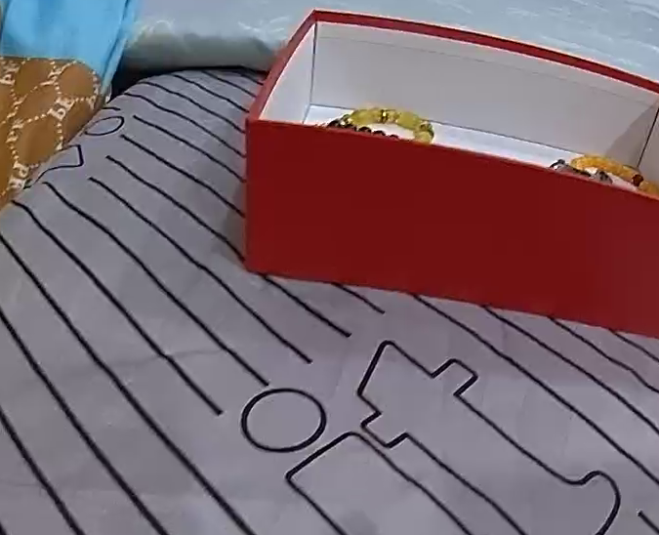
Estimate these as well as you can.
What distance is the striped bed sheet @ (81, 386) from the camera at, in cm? 18.1
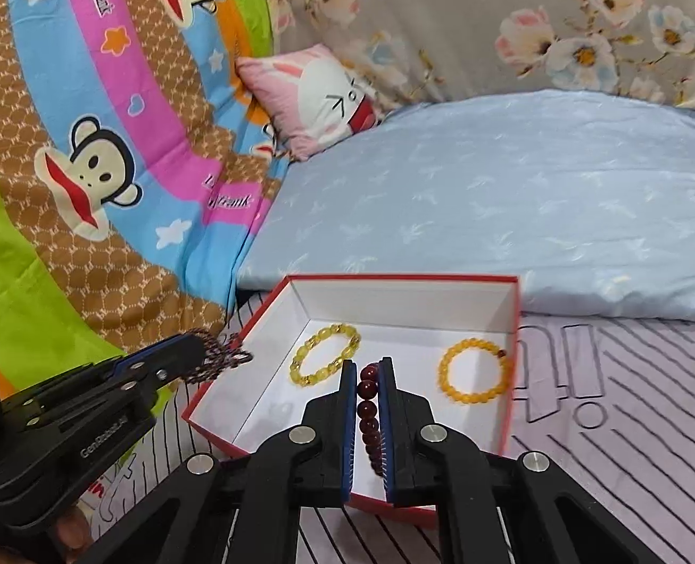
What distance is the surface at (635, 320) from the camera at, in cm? 21.7
